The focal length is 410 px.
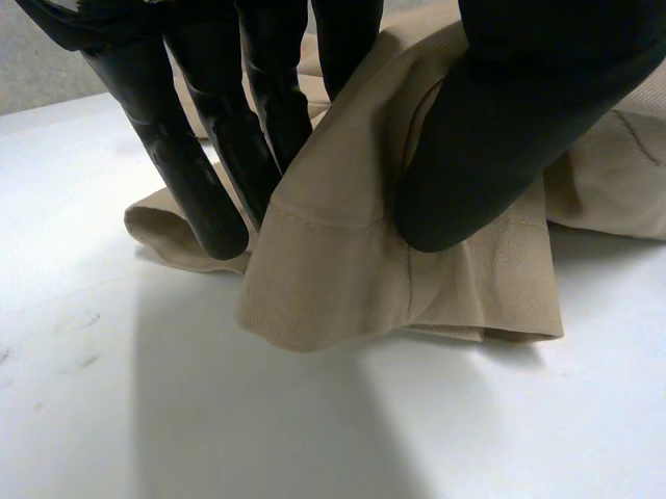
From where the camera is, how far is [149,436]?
0.12 m

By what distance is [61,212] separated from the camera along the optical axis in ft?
0.83

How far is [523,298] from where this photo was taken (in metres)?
0.13

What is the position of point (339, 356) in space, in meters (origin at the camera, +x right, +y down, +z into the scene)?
(0.002, 0.034, 0.136)

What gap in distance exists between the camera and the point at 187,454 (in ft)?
0.37

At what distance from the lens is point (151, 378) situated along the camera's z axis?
0.14 meters

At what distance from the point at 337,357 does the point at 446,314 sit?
38 mm

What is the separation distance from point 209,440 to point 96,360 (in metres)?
0.06

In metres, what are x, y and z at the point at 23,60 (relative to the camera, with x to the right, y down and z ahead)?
(-0.426, -0.264, 0.556)

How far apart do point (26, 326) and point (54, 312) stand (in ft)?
0.04

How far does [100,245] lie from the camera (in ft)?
0.70

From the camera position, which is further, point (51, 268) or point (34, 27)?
point (34, 27)

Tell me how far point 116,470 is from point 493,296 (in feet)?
0.40

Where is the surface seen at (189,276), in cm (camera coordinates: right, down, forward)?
(-6.4, 1.0, 18.0)

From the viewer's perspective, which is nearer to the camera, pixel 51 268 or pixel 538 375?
pixel 538 375

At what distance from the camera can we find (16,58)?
0.55 meters

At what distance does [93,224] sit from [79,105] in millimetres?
408

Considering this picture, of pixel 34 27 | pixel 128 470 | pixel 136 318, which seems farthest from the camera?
pixel 34 27

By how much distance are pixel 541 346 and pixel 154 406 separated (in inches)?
4.92

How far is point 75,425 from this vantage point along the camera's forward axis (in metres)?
0.12

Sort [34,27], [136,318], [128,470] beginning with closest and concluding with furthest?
[128,470] → [136,318] → [34,27]

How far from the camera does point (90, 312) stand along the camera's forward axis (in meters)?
0.17

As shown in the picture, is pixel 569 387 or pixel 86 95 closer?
pixel 569 387
